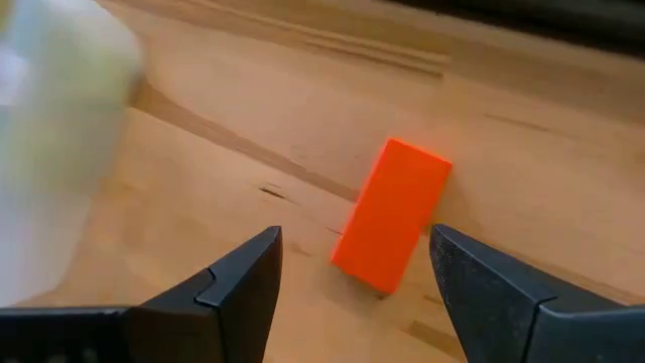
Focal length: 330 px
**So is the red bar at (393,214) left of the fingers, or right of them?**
right

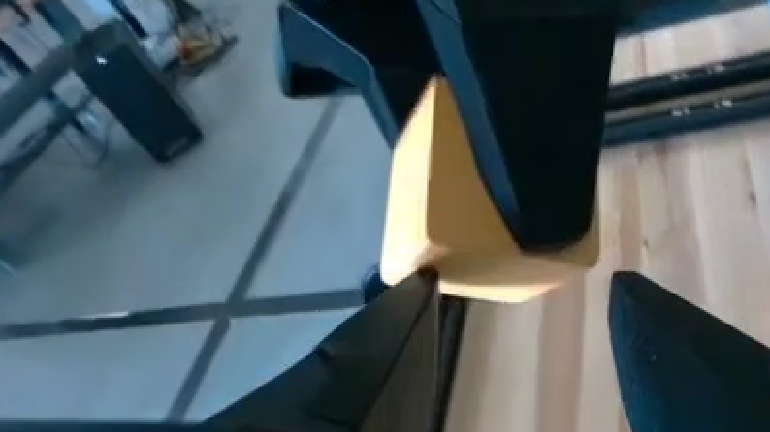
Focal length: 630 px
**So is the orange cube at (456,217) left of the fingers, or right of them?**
left

